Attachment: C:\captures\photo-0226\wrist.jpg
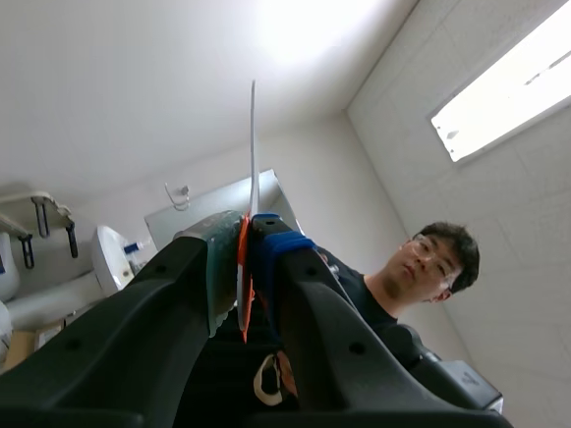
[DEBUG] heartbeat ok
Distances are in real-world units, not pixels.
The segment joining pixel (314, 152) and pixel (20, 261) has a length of 1.86 metres.
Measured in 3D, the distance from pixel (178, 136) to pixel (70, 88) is 0.69 metres.
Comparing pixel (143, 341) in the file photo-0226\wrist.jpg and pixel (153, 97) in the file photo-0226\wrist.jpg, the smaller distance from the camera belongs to pixel (143, 341) in the file photo-0226\wrist.jpg.
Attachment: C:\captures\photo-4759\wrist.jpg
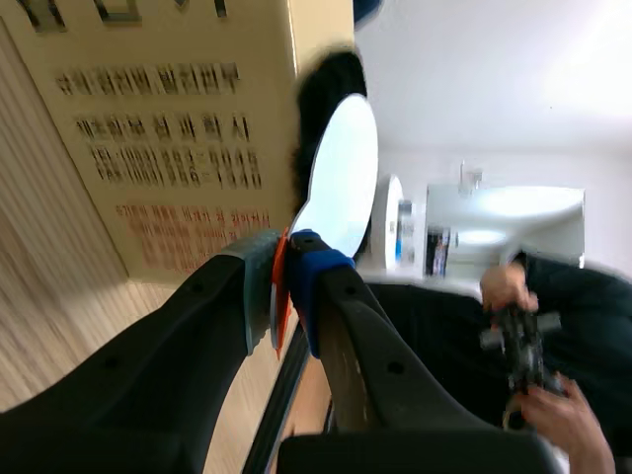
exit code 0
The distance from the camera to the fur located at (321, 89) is 0.13 metres.
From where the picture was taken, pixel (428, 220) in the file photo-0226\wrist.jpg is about 2.27 metres away.
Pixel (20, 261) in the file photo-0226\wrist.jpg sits 2.12 metres from the camera.
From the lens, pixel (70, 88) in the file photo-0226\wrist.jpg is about 1.34 metres away.
